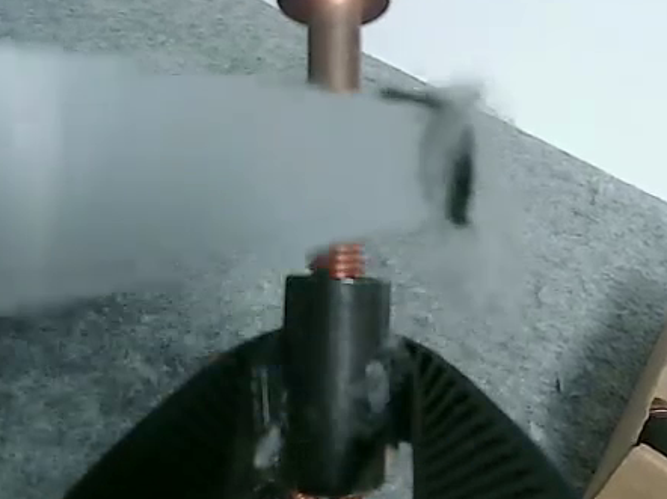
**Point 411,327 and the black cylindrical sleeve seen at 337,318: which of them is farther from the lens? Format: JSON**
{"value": "point 411,327"}

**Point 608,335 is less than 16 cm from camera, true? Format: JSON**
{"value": false}

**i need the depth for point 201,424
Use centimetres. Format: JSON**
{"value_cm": 9.9}

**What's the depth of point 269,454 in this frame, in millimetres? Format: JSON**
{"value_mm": 112}

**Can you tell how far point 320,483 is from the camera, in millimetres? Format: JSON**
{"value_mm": 112}

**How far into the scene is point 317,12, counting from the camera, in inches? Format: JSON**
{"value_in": 4.5}

